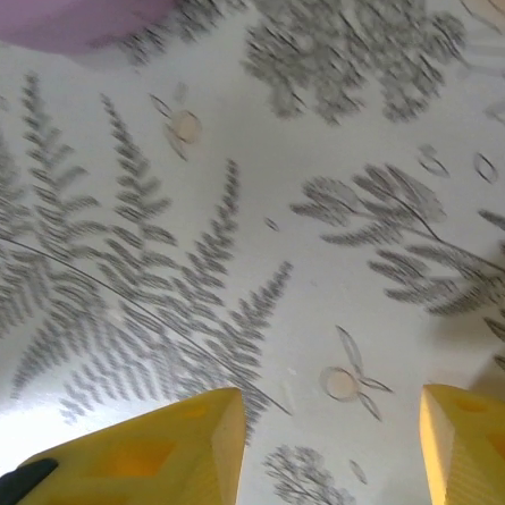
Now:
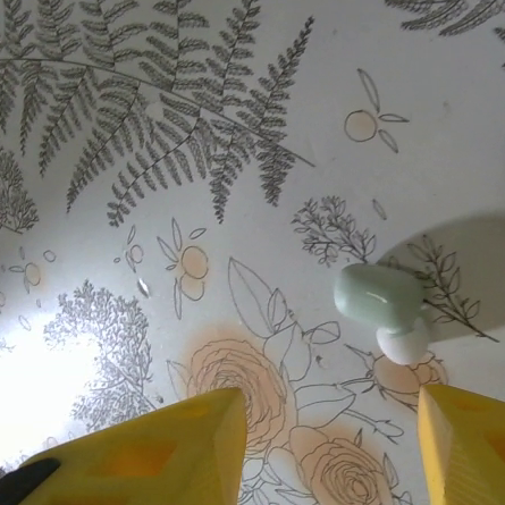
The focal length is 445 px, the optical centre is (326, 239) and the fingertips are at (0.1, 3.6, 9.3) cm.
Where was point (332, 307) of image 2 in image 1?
out of view
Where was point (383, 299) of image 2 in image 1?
out of view
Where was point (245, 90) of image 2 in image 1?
[215, 319]
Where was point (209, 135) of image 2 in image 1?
[174, 356]
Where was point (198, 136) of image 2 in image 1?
[162, 354]
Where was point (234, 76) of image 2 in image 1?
[203, 303]
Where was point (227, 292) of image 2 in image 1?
out of view
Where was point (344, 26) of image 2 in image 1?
[323, 279]
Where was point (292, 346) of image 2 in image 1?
out of view
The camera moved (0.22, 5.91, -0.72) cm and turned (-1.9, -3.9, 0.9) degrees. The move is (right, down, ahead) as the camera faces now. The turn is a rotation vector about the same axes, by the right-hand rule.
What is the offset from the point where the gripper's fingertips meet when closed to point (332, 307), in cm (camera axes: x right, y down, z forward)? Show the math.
Match in image 1: out of view, so can't triangulate
Estimated depth ≈ 12.1 cm
Right of the camera = (x - centre x) · depth / focal length = (332 - 326) · 12.1 / 445 = 0.2 cm
Down from the camera = (y - centre y) · depth / focal length = (307 - 239) · 12.1 / 445 = 1.8 cm
Offset = (right, down, depth) - fingertips = (0.2, 1.8, 12.1) - (0.1, 3.6, 9.3) = (0.1, -1.8, 2.8) cm
Would the fingertips close on that exact spot? no
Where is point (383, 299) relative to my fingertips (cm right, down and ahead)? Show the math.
Match in image 1: out of view, so can't triangulate
Estimated depth ≈ 10.8 cm
Right of the camera = (x - centre x) · depth / focal length = (383 - 326) · 10.8 / 445 = 1.4 cm
Down from the camera = (y - centre y) · depth / focal length = (299 - 239) · 10.8 / 445 = 1.5 cm
Offset = (right, down, depth) - fingertips = (1.4, 1.5, 10.8) - (0.1, 3.6, 9.3) = (1.3, -2.1, 1.5) cm
Would the fingertips close on that exact spot? no
